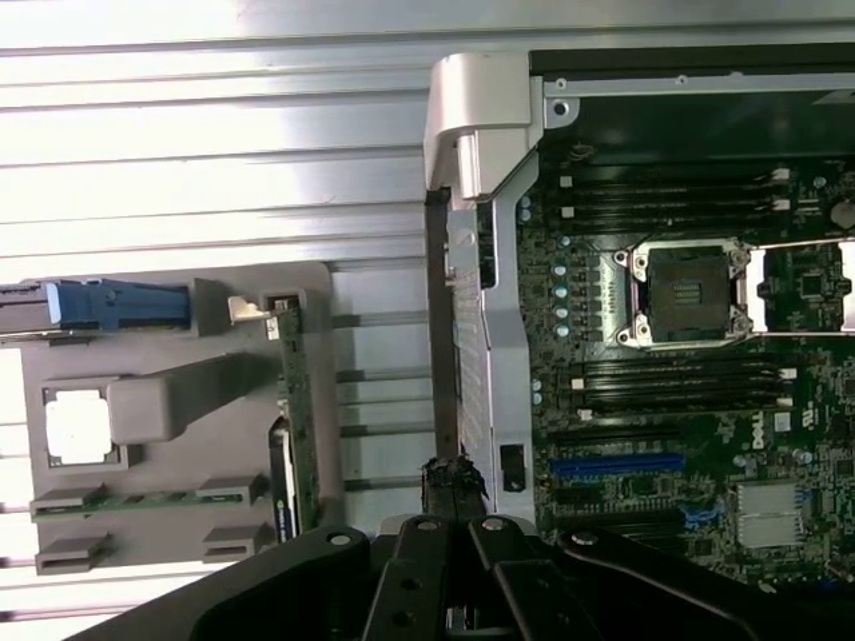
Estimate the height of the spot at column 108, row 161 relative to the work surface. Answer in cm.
0.0

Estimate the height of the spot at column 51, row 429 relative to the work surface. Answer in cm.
2.5

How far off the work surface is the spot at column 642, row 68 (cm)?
16.5

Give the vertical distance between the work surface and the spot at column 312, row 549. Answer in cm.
28.3

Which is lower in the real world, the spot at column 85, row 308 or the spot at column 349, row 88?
spot at column 349, row 88

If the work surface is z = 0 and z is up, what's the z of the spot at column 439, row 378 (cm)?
1.6

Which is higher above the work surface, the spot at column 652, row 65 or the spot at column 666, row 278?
spot at column 652, row 65

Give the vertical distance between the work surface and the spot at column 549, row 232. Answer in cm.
1.7

